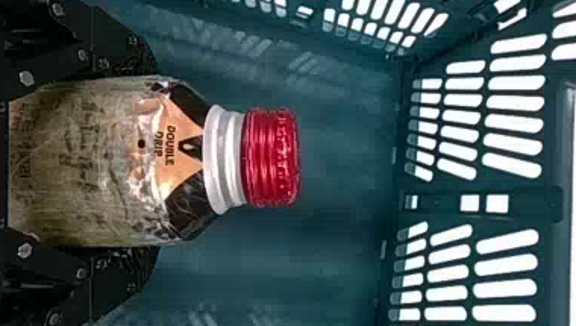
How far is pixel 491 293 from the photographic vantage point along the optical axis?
8.05 inches

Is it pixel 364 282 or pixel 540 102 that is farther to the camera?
pixel 364 282

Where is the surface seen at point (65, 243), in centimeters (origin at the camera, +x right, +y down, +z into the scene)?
(-9.7, 3.5, 14.0)

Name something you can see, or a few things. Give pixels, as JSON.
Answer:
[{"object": "bottle", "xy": [87, 166]}]

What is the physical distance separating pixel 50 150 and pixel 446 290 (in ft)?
0.840

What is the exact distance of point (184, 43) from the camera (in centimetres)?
28.5

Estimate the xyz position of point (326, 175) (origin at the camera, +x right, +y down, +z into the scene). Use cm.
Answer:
(3.6, 1.1, 31.0)

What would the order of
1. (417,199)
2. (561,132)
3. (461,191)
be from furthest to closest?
(417,199), (461,191), (561,132)

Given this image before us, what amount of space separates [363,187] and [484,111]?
0.122 metres

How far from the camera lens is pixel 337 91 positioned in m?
0.319

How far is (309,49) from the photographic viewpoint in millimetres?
315

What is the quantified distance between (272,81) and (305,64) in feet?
0.123

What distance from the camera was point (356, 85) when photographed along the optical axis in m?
0.324

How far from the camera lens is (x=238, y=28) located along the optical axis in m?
0.299

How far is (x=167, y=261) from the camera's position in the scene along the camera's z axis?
10.47 inches

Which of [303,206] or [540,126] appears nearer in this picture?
[540,126]

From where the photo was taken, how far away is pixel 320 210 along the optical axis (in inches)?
12.00

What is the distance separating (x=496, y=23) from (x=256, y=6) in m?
0.190
